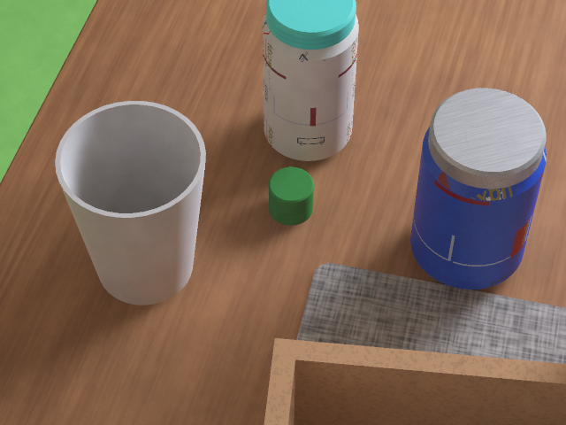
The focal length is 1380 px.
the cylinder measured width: 28 millimetres
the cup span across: 82 millimetres
